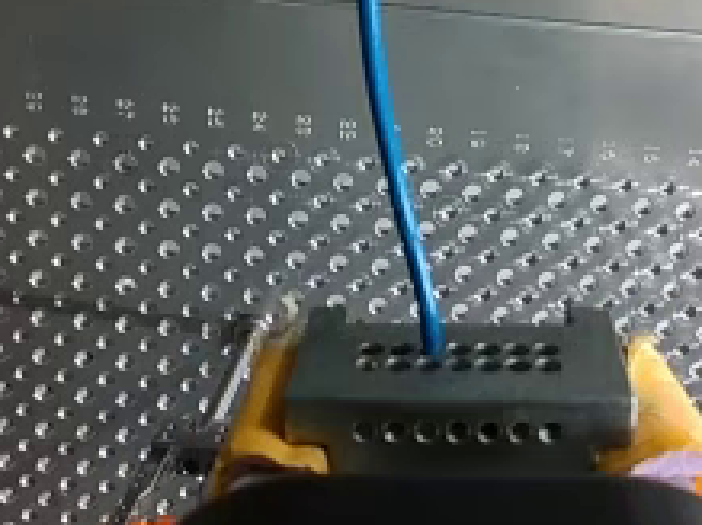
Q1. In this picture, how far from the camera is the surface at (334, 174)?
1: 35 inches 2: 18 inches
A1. 2

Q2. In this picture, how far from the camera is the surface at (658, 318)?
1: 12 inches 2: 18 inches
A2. 2

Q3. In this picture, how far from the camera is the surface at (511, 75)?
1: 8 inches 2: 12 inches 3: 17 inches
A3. 3

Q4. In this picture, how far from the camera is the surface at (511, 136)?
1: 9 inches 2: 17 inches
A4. 2

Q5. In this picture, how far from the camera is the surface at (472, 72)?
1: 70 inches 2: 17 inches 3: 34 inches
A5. 2

